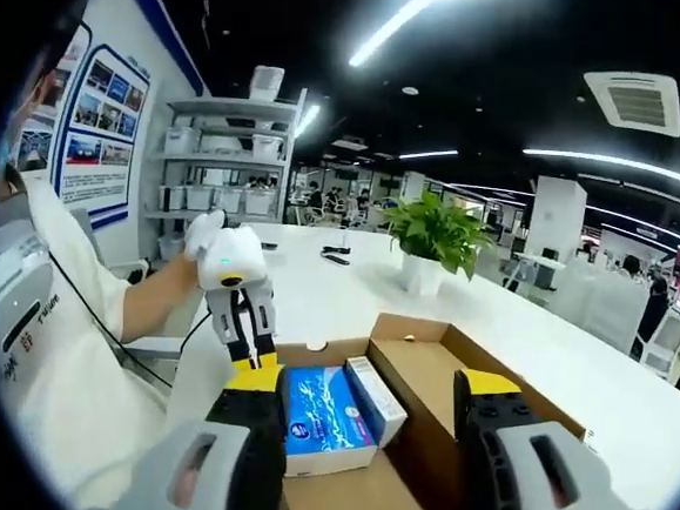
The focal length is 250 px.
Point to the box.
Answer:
[486, 368]

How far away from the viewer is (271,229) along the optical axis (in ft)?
4.96

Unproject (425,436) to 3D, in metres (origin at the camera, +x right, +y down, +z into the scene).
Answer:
(0.086, 0.192, 0.198)

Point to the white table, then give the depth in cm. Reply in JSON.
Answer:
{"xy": [344, 286], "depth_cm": 76.5}

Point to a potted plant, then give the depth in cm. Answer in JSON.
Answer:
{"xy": [439, 239], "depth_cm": 68.1}

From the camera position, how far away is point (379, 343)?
31.8 cm

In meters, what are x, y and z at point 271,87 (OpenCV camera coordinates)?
(-0.724, -1.670, 1.999)

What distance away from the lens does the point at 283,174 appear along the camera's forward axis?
221.8 cm

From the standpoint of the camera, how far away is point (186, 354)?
33.7 centimetres

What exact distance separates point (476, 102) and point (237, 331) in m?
3.51

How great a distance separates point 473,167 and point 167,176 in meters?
5.63

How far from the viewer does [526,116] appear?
2.12 m

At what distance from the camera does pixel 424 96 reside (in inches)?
108.71

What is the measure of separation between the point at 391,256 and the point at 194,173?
351.6 centimetres

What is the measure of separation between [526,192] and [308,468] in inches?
236.49

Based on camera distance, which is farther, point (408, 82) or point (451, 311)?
point (408, 82)

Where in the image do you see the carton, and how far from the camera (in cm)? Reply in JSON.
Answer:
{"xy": [376, 400], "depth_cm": 24.2}

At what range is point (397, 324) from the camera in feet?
1.13

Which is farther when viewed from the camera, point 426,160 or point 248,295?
point 426,160

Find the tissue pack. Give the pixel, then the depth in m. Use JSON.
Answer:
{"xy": [323, 414], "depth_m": 0.219}

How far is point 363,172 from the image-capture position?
17.994 ft

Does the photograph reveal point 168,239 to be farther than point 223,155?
Yes
